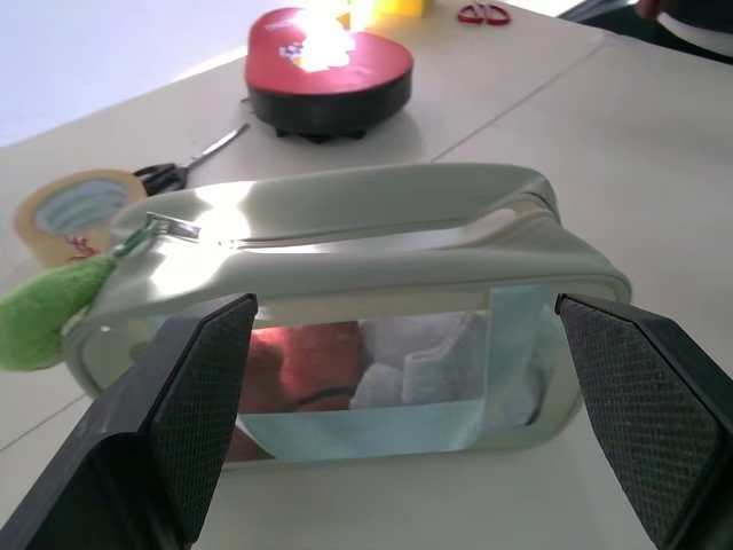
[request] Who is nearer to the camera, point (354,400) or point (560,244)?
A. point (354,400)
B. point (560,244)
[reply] B
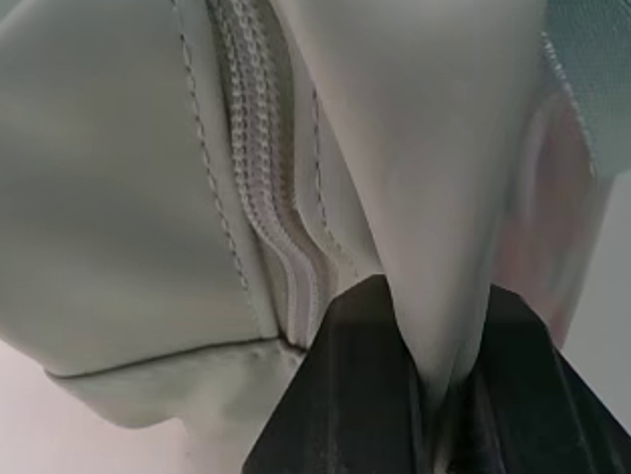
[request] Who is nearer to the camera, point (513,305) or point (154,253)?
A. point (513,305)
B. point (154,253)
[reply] A
